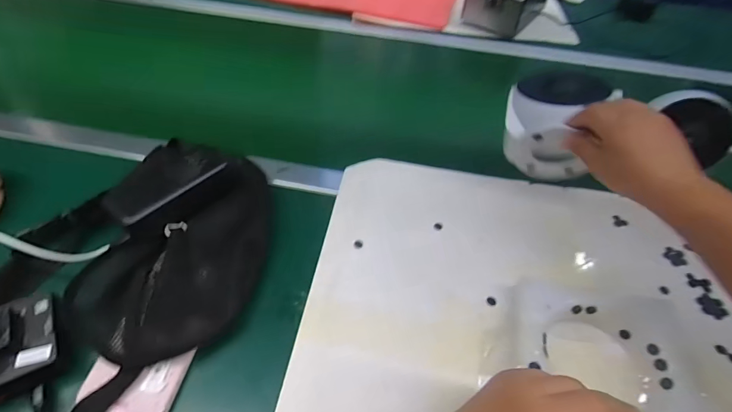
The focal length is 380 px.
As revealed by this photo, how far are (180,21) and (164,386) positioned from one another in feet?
3.233

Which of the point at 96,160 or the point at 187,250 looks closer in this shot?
the point at 187,250

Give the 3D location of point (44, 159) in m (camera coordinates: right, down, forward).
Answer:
(-0.512, -0.073, 0.605)

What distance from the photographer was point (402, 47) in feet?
2.833

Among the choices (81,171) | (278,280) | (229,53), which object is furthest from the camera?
(229,53)

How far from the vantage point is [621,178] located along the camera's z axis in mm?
349

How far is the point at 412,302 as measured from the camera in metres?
0.410

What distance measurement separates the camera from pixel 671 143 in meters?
0.306

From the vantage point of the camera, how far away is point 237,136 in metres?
1.106

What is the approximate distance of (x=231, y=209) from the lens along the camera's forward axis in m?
0.444

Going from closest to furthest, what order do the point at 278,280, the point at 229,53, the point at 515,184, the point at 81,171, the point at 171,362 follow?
the point at 171,362 → the point at 278,280 → the point at 515,184 → the point at 81,171 → the point at 229,53

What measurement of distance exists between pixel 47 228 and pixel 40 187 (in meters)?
0.257

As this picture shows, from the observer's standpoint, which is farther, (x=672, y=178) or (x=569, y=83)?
(x=569, y=83)

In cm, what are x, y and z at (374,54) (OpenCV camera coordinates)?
(2.1, -36.4, 91.3)

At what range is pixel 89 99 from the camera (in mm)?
1021

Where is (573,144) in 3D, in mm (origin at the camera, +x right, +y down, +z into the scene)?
(211, -62, 386)

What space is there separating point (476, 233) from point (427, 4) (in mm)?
629

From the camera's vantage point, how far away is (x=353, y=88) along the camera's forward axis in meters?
0.969

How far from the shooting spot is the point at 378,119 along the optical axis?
0.941 m

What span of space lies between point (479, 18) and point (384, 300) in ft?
2.234

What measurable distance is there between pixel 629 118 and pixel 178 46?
3.531 ft

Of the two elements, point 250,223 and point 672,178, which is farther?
point 250,223

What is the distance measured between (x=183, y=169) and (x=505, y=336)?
392mm
